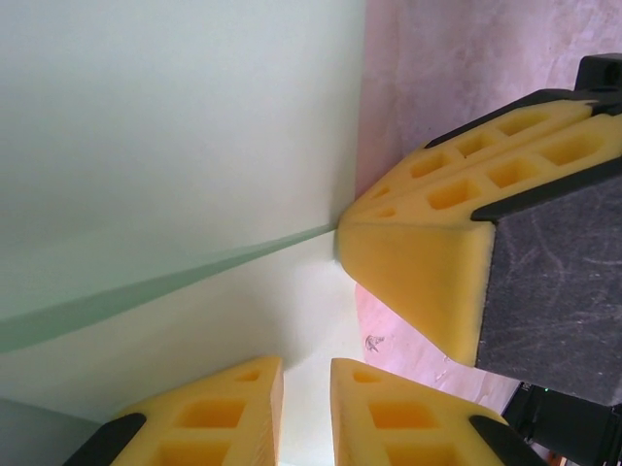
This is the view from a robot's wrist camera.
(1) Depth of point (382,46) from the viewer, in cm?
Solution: 9.9 centimetres
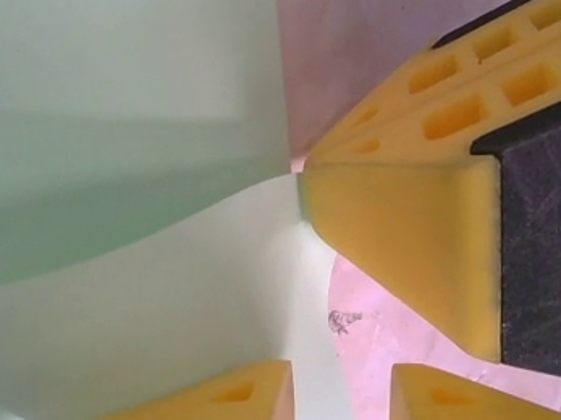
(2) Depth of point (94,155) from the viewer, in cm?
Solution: 10.0 centimetres
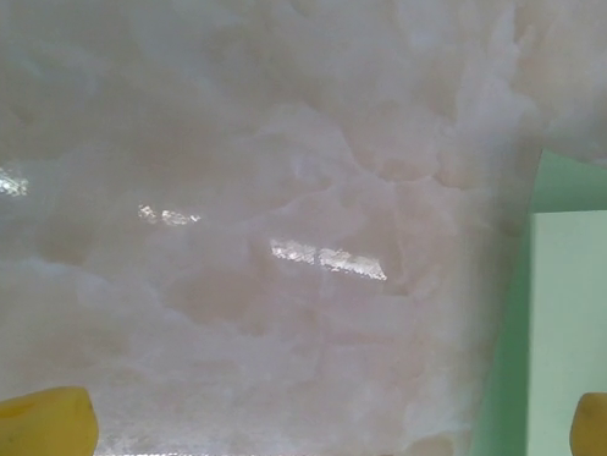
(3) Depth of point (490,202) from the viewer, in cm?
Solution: 18.8 centimetres
